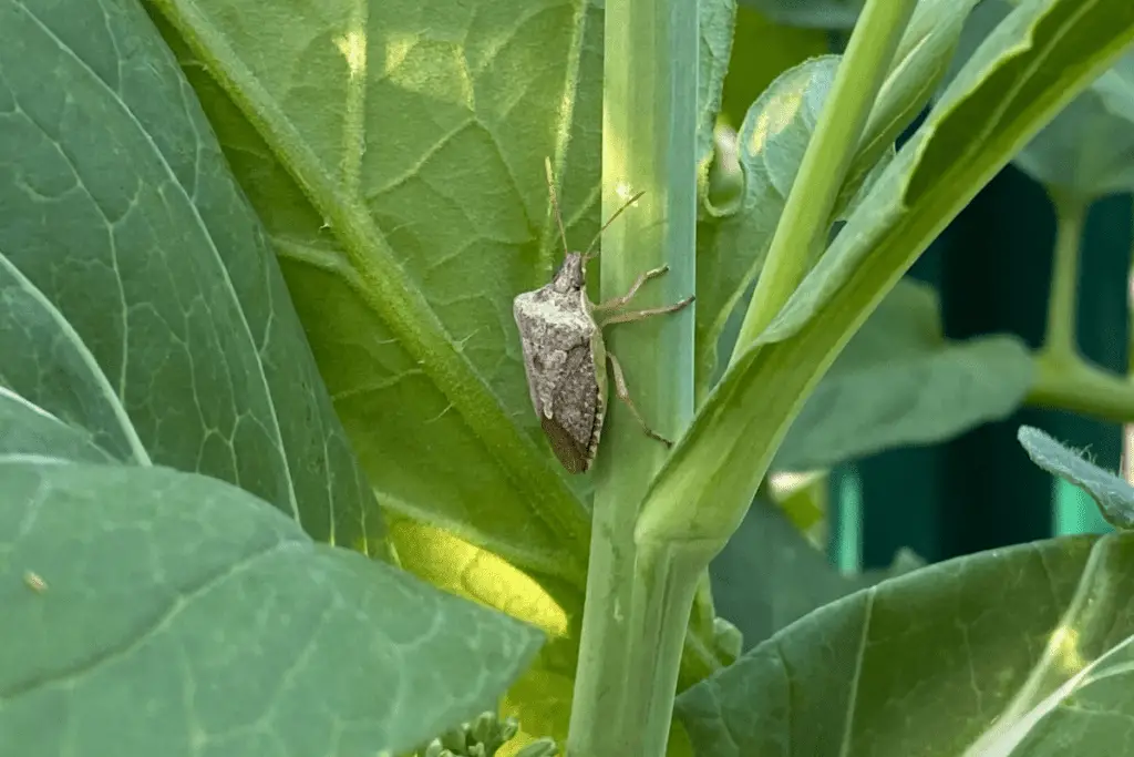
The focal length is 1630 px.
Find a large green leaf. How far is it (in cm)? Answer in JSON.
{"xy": [905, 385], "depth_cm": 14.3}
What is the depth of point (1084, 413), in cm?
14.9
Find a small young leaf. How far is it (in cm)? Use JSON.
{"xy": [760, 196], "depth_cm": 9.0}
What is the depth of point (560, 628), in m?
0.092
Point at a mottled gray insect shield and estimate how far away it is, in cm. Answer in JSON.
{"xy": [576, 350], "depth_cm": 9.4}
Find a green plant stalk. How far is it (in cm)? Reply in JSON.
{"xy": [1064, 276], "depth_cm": 14.3}
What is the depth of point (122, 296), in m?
0.073
